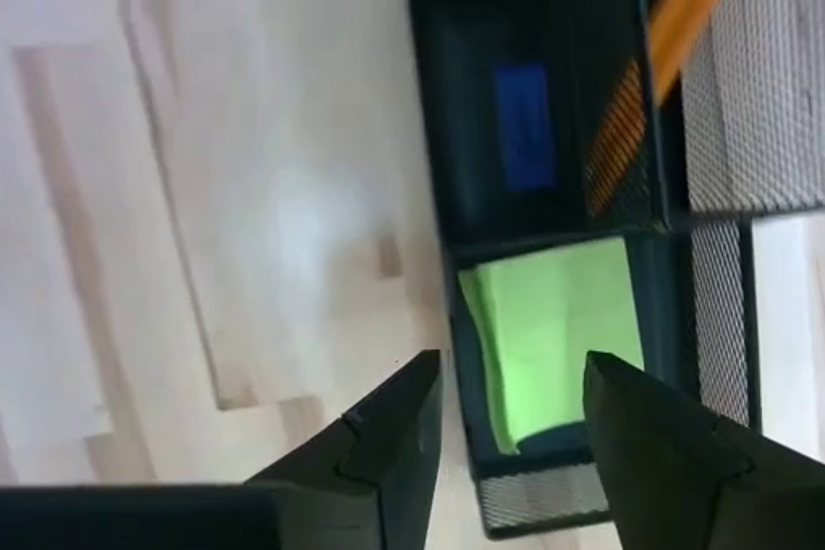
The width of the blue block is 0.021 m.
In real life, the blue block is about 0.048 m long.
The blue block appears at a camera distance of 0.204 m.
